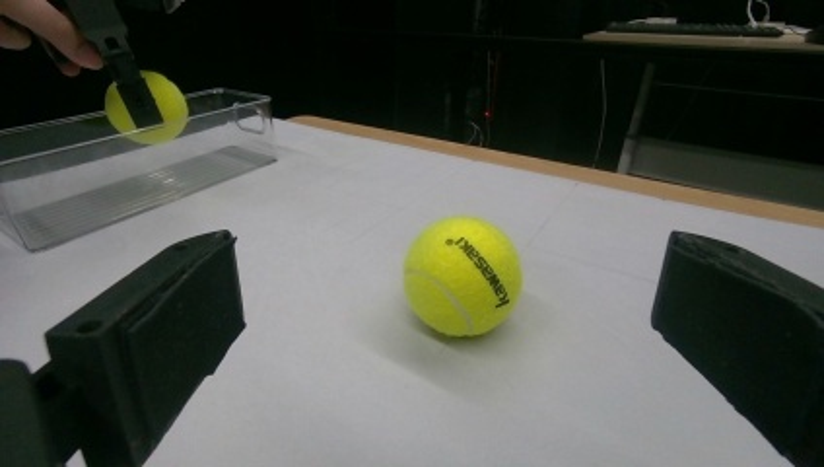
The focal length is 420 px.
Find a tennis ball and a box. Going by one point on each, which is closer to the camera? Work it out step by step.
Tennis ball: at (461, 265), depth ~ 20.9 cm
Box: at (84, 178), depth ~ 33.7 cm
Compare the depths: 20.9 < 33.7
Answer: tennis ball
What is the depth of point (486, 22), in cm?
157.8
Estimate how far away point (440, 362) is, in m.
0.23
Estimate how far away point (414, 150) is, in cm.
52.3
